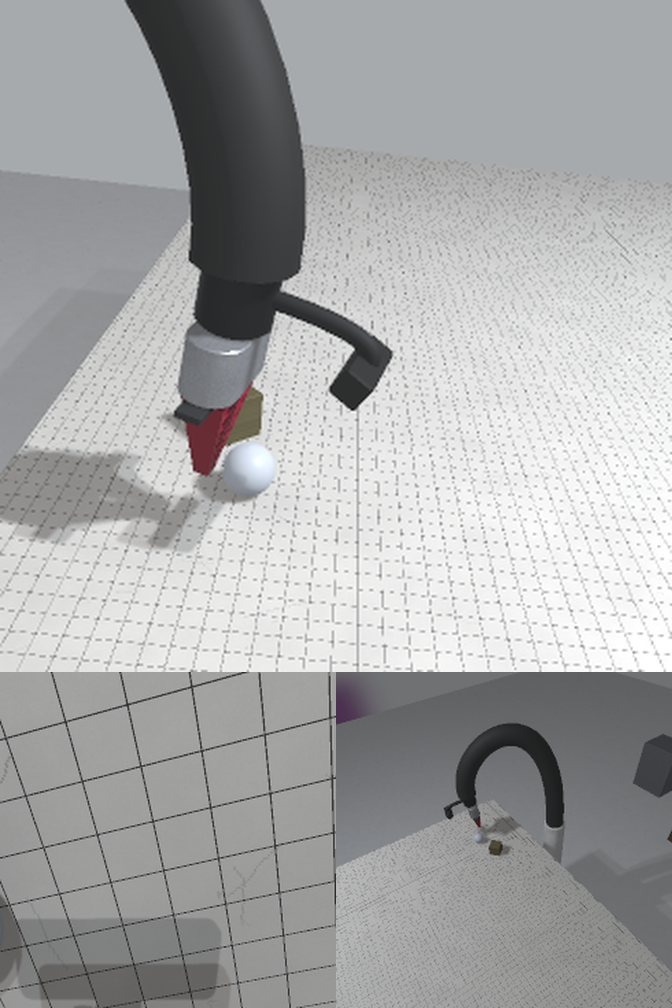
> distance camera pixel <81, 841>
(in millimeters) No need to be exact.
About 156 mm.
> how far away is pixel <81, 841> from pixel <287, 768>
(in millimeters) No need to be exact.
61 mm or so.
> From the camera's point of view, is pixel <214, 712> or pixel <11, 996> farther away?
Pixel <11, 996> is more distant.
> Seen from the camera, which is farther off, pixel <287, 768> or pixel <213, 959>?
Pixel <213, 959>.
> Kindly provide the distance between pixel <213, 959> and pixel <214, 712>. (in millimeters) No need to be exact.
Approximately 82 mm.
